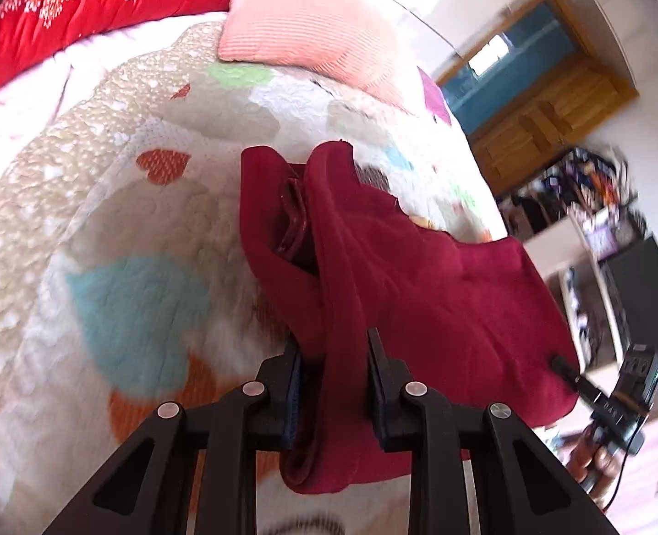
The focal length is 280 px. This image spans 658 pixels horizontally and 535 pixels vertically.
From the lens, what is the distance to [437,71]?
191.1cm

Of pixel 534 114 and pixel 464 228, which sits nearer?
pixel 464 228

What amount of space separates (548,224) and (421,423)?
2.084 meters

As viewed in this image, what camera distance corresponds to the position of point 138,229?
0.520 feet

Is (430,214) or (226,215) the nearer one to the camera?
(226,215)

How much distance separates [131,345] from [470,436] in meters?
0.168

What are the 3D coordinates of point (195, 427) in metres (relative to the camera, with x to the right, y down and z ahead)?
(-0.038, 0.044, 0.063)

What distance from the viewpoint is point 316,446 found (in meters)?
0.087

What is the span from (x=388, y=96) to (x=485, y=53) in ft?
8.610

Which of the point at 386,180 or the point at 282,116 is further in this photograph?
the point at 386,180

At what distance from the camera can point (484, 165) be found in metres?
2.298

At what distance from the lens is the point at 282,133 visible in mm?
278

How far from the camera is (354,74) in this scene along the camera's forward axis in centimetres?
38.4

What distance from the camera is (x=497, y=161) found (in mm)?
2171

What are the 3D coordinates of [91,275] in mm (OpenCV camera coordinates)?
(-148, 5, 129)

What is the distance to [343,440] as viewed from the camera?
9.0 centimetres

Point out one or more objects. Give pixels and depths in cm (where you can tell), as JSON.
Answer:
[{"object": "dark red garment", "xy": [428, 291]}, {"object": "wooden door", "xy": [542, 122], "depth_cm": 174.4}]

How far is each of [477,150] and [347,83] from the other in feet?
8.729
